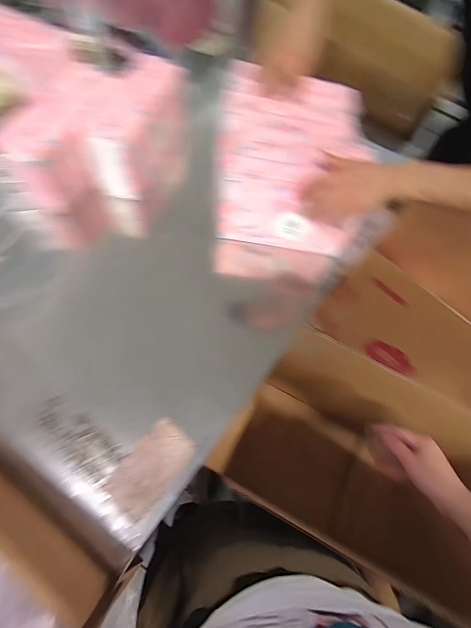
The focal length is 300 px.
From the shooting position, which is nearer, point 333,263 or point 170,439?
point 170,439

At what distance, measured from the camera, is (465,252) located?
0.768m

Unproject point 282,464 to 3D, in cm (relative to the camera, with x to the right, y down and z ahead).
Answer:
(12.1, 38.7, 75.6)

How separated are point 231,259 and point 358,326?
0.381m

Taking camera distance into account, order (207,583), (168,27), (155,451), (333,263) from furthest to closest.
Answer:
1. (168,27)
2. (333,263)
3. (155,451)
4. (207,583)

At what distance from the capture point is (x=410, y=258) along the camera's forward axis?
0.883 metres

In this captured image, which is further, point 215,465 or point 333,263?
point 333,263

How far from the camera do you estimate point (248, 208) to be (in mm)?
553

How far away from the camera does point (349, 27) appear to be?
0.857 meters

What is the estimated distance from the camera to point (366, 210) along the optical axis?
0.504 metres

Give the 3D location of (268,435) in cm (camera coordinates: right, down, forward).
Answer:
(8.6, 31.8, 77.0)

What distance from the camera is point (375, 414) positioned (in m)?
0.661

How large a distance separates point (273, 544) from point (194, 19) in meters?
2.035

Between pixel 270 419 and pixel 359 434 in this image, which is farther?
pixel 270 419

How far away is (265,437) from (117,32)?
7.266 feet

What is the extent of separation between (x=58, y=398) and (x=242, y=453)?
46.4 cm

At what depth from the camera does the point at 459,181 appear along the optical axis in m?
0.418

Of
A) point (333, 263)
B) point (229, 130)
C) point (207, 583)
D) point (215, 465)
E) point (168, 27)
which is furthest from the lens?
point (168, 27)

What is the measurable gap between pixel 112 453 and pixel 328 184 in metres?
0.535

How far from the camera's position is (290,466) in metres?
0.756

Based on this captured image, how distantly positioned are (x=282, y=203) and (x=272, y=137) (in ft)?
0.461

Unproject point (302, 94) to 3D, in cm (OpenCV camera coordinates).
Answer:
(13.6, -44.2, 61.3)

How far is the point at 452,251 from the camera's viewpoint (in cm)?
79.2
